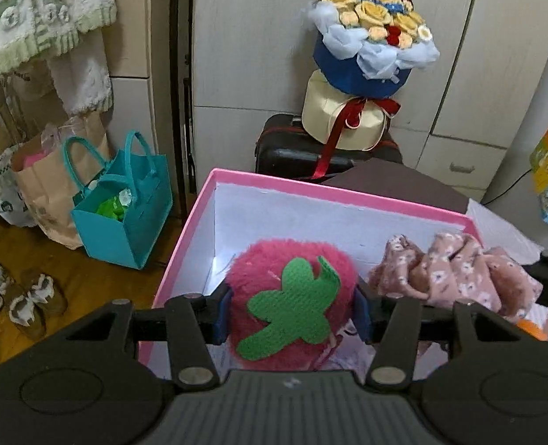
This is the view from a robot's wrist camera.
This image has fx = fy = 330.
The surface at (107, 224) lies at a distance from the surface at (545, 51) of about 134 centimetres.
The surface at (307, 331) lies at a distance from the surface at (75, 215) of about 78 centimetres.
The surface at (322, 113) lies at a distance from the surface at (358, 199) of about 48 centimetres.
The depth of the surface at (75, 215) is 72 centimetres.
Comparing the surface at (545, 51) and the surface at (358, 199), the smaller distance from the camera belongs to the surface at (358, 199).
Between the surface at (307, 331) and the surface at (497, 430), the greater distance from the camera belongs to the surface at (307, 331).
